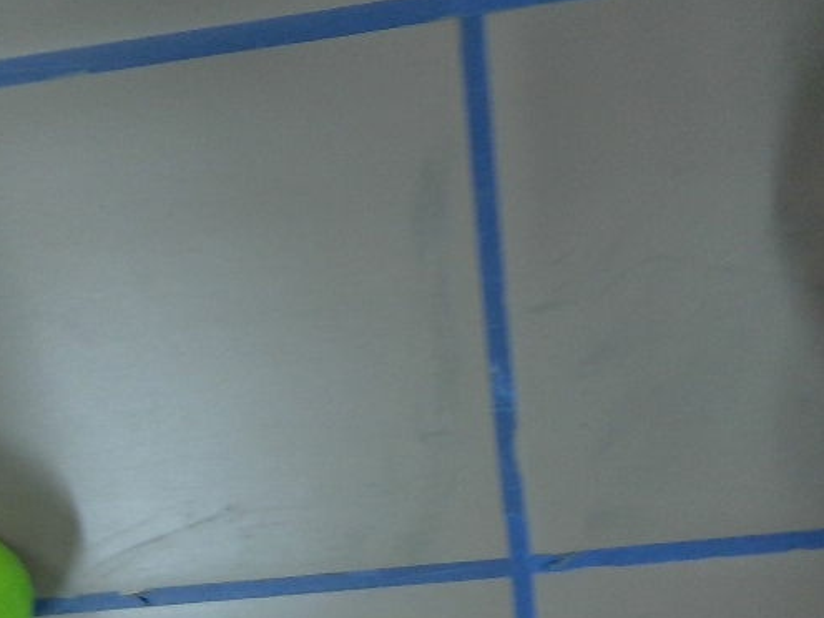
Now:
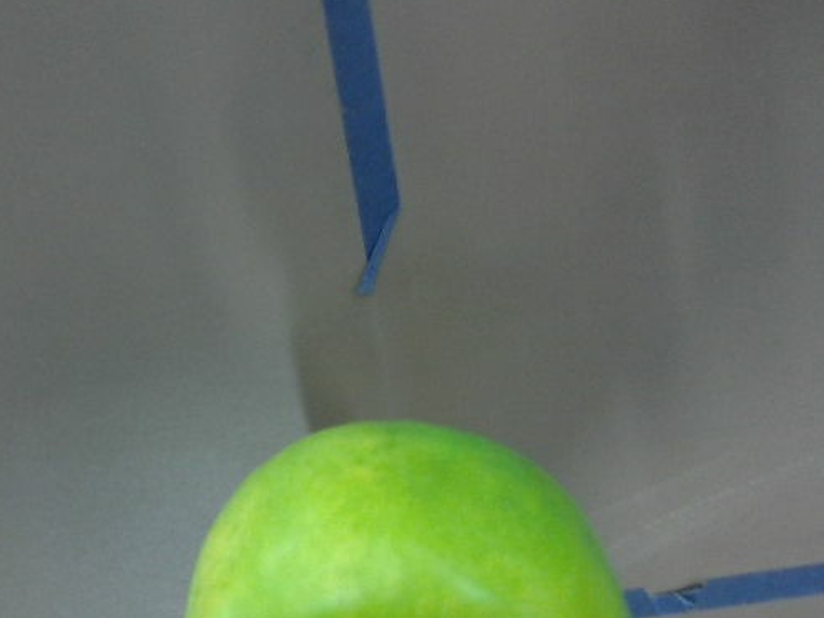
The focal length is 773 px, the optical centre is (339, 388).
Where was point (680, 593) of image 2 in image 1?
[134, 595]
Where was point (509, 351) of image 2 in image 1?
[20, 457]
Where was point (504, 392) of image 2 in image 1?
[21, 478]
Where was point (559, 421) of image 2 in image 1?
[52, 495]
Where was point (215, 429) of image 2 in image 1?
out of view
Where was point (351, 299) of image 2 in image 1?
out of view
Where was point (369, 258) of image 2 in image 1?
out of view
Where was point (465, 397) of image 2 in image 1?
[1, 480]
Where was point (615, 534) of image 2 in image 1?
[92, 559]
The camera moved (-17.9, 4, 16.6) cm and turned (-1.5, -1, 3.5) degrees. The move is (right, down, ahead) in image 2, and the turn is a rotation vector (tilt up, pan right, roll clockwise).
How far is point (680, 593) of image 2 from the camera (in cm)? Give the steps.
Match in image 1: (134, 595)
Lens distortion: small
Without the rotation = (134, 595) rotated by (1.5, 1, -3.5) degrees = (162, 584)
Disparity in x = 162 - 680 = -518 px
Pixels from centre = 162 - 339 = -177 px
Depth = (focal length × move right - pixels from centre × move ahead) / disparity = (773 × (-17.9) - (-177) × 16.6) / (-518) = (-13836.7 - (-2938.2)) / (-518) = -10898.5 / (-518) = 21.0 cm
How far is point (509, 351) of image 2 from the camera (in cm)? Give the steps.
Match in image 1: (20, 457)
Lens distortion: small
Without the rotation = (20, 457) rotated by (1.5, 1, -3.5) degrees = (41, 455)
Disparity in x = 41 - 509 = -468 px
Pixels from centre = 41 - 339 = -298 px
Depth = (focal length × move right - pixels from centre × move ahead) / disparity = (773 × (-17.9) - (-298) × 16.6) / (-468) = (-13836.7 - (-4946.8)) / (-468) = -8889.9 / (-468) = 19.0 cm
